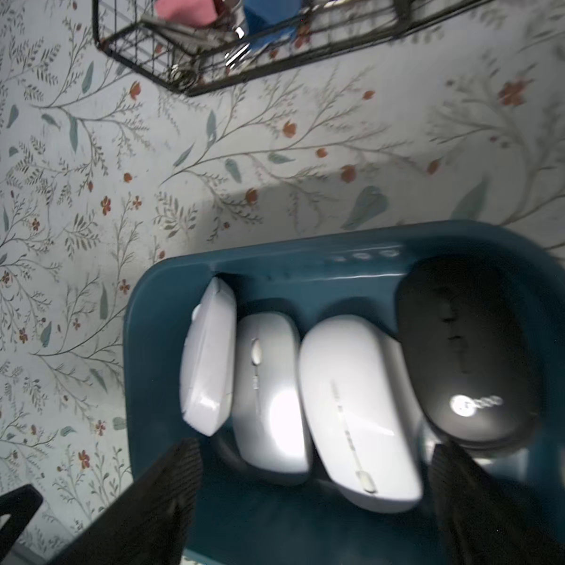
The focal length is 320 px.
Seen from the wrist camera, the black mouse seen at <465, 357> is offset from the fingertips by 7.3 cm to the right.
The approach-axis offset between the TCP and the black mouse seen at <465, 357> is 6.4 cm.
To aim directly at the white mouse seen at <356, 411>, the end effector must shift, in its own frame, down.
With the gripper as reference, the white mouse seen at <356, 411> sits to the right.
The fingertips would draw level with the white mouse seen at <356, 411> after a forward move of 6.4 cm.
